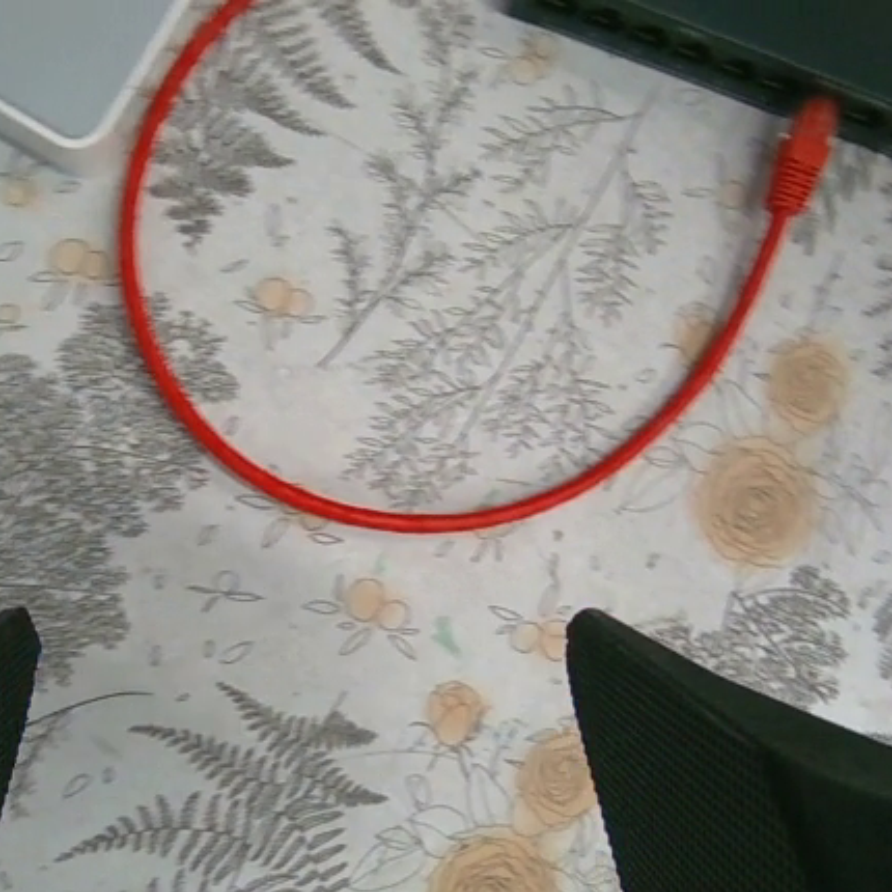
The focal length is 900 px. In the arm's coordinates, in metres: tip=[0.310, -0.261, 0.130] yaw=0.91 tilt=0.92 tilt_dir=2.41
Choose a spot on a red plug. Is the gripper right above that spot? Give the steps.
Red plug: at (805, 150)
Going straight down, the gripper lands at: (271, 588)
Error right in the image ~ 0.159 m
Error up in the image ~ 0.133 m
Image right, in the arm's axes = (cos(yaw), sin(yaw)) = (cos(0.91), sin(0.91)) = (0.614, 0.790)
Image up, in the arm's axes = (-sin(yaw), cos(yaw)) = (-0.790, 0.614)
Move = error right * image right + error up * image up = 0.159 * (0.614, 0.790) + 0.133 * (-0.790, 0.614) = (-0.007, 0.207) m
New position = tip + move = (0.310, -0.261) + (-0.007, 0.207) = (0.303, -0.054) m
Length of the move = sqrt((-0.007)**2 + 0.207**2) = 0.207 m
Lined up (within 0.02 m)? 0.207 >= 0.02, so no
